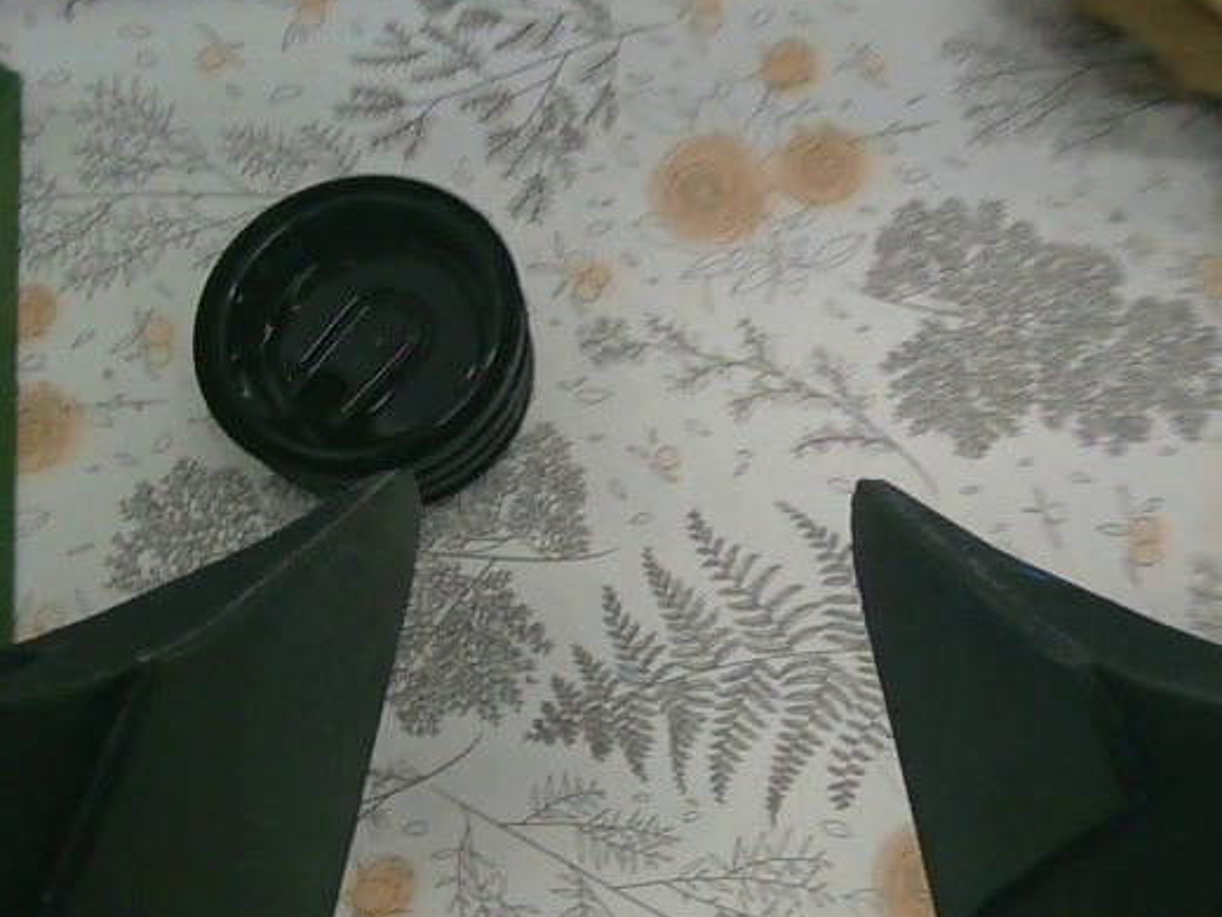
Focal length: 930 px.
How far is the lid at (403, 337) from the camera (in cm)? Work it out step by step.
Real span ≈ 9.0 cm
Edge pixels: (198, 320), (528, 348)
Span in the image = √((528 - 198)² + (348 - 320)²) = 331 px
Depth = focal length · real span / span in the image = 930 · 9.0 / 331 = 25.3 cm
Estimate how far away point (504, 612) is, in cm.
29.7
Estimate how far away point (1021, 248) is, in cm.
32.0
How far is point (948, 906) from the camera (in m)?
0.10
